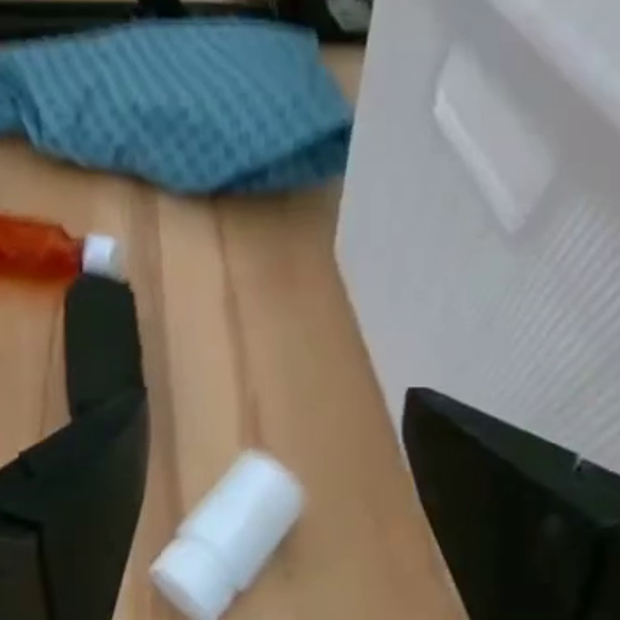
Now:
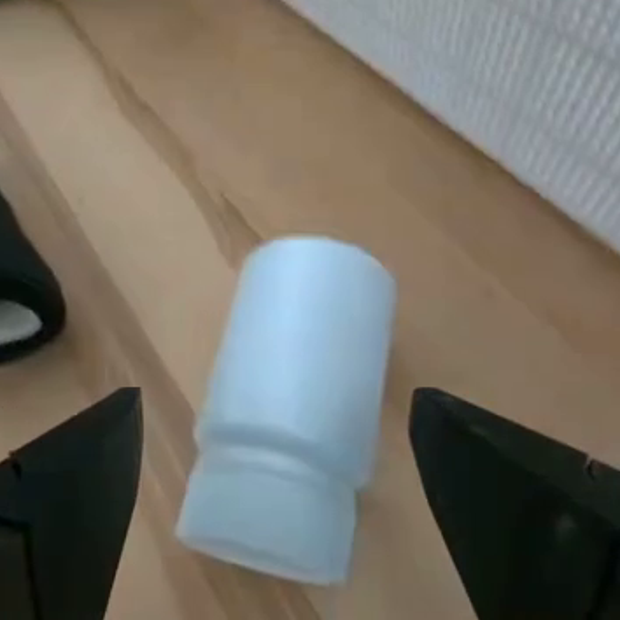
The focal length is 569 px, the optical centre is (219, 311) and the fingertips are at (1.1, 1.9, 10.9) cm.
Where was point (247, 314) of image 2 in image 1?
[228, 486]
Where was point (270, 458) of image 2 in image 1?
[206, 557]
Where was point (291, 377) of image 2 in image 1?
[233, 526]
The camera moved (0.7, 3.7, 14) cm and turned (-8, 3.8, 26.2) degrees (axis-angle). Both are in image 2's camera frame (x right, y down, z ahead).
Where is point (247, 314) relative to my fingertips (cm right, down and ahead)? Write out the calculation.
In image 1: (228, 486)
Lens distortion: small
Without the rotation = (228, 486) rotated by (8, -3.8, -26.2) degrees = (248, 392)
Disparity in y = 392 − 314 = 78 px
Pixels from centre = 392 − 311 = 81 px
Depth = (focal length × move down − pixels from centre × move ahead) ÷ disparity = (569 × 3.7 − 81 × 14) ÷ 78 = (2105.3 − 1134) ÷ 78 = 971.3 ÷ 78 = 12.5 cm
Right of the camera = (x − centre x) × depth ÷ focal length = (247 − 219) × 12.5 ÷ 569 = 0.6 cm
Down from the camera = (y − centre y) × depth ÷ focal length = (314 − 311) × 12.5 ÷ 569 = 0.1 cm
From the fingertips = (right, down, depth) − fingertips = (0.6, 0.1, 12.5) − (1.1, 1.9, 10.9) = (-0.5, -1.8, 1.6) cm
Would closing now pinch that exact spot? no
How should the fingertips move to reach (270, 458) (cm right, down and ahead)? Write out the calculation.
In image 1: (206, 557)
Lens distortion: small, but there's too little parallax to triangulate reliably
Depth ≈ 11.0 cm
Right of the camera = (x − centre x) × depth ÷ focal length = (270 − 219) × 11.0 ÷ 569 = 1.0 cm
Down from the camera = (y − centre y) × depth ÷ focal length = (458 − 311) × 11.0 ÷ 569 = 2.8 cm
From the fingertips = (right, down, depth) − fingertips = (1.0, 2.8, 11.0) − (1.1, 1.9, 10.9) = (-0.1, 0.9, 0.1) cm
Would closing now pinch that exact spot? yes
